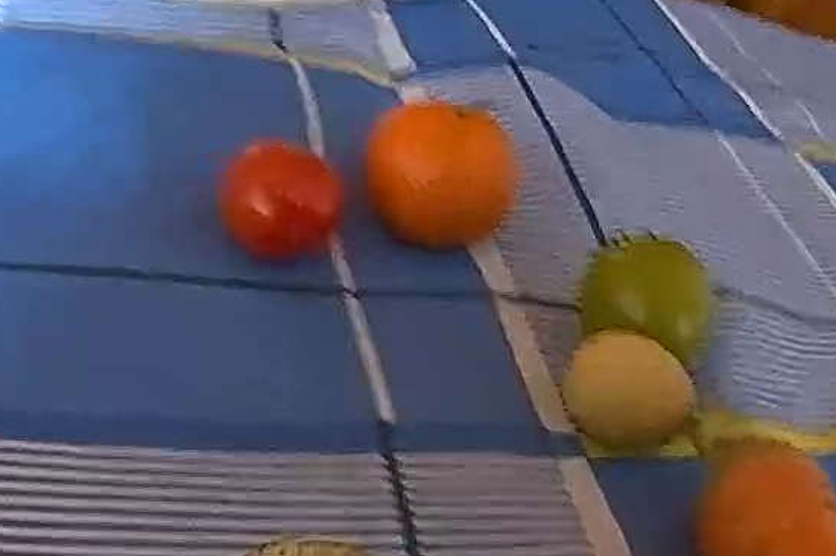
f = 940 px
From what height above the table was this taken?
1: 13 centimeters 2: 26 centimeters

1: 13 centimeters

